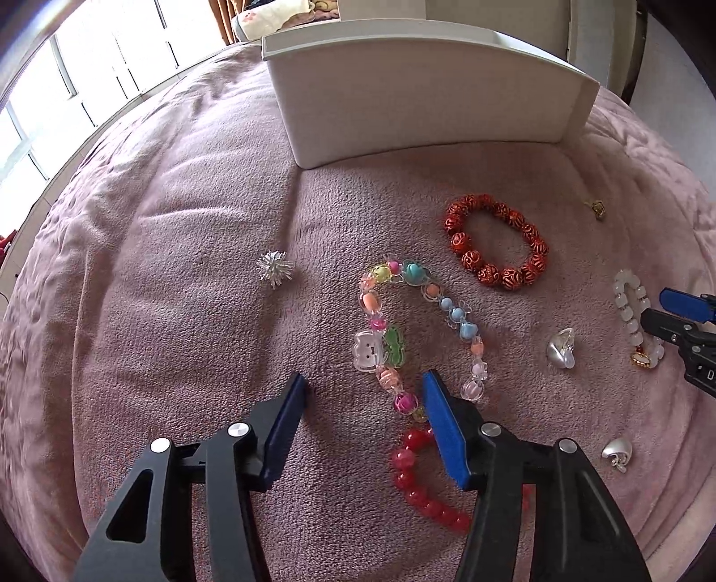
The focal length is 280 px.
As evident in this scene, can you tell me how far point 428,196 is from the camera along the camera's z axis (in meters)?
0.17

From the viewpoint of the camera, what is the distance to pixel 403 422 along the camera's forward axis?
0.12m

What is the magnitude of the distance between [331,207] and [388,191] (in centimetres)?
3.9

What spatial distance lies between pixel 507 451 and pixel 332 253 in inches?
5.02

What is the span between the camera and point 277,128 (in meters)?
0.21

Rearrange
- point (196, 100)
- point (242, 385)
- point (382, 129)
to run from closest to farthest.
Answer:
point (242, 385) < point (382, 129) < point (196, 100)

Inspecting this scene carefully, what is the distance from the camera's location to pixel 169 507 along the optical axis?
43 mm

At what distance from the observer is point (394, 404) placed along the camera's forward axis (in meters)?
0.12

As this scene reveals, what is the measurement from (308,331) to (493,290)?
0.340 ft

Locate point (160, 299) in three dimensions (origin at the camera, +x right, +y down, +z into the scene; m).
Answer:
(-0.124, -0.006, 0.138)

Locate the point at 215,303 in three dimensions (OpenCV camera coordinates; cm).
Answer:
(-8.0, -0.3, 13.7)

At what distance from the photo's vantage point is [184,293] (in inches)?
5.46

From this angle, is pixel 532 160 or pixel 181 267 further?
pixel 532 160

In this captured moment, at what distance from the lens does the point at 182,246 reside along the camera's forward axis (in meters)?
0.15

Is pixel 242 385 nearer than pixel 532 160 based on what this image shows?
Yes

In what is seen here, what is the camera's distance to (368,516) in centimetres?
9.8

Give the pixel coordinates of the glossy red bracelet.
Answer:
[418,479]

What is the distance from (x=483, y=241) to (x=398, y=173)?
77 mm

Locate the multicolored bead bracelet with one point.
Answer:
(420, 323)
